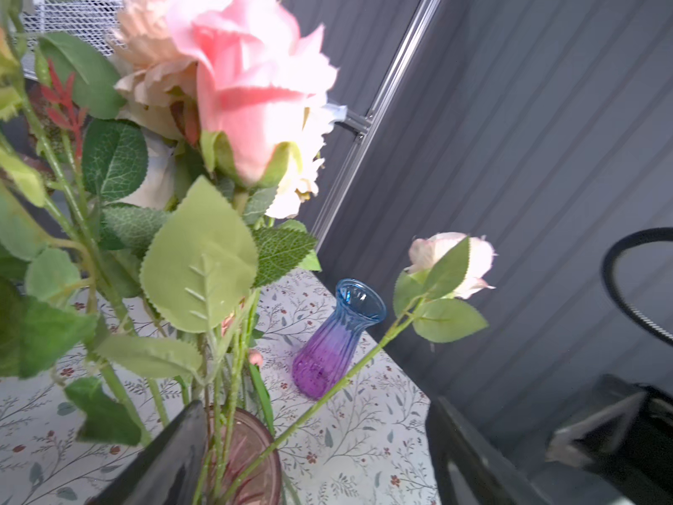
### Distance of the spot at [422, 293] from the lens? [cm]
approximately 25cm

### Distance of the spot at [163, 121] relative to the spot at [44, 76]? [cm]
approximately 5cm

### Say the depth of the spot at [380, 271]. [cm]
approximately 87cm

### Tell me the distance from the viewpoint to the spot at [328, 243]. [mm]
approximately 984mm

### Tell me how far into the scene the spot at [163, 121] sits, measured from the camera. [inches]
approximately 6in

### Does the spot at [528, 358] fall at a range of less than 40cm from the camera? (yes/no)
no

